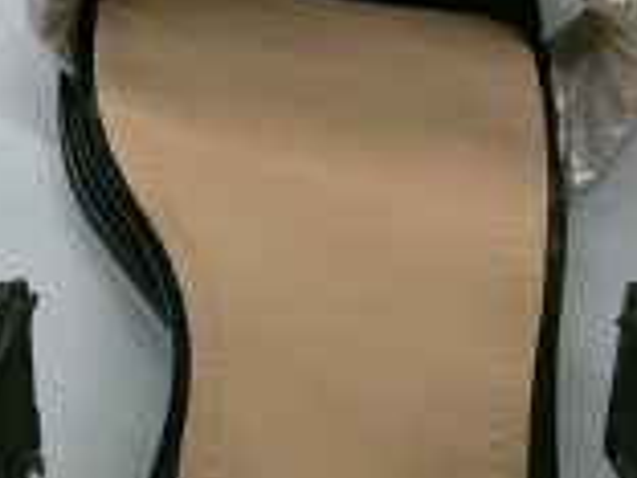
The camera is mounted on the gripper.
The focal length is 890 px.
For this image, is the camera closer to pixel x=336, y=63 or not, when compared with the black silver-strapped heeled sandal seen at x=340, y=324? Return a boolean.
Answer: False
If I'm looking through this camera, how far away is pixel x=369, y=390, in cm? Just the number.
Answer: 11.7
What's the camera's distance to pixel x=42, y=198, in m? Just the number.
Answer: 0.155
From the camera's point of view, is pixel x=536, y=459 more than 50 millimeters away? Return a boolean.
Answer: True
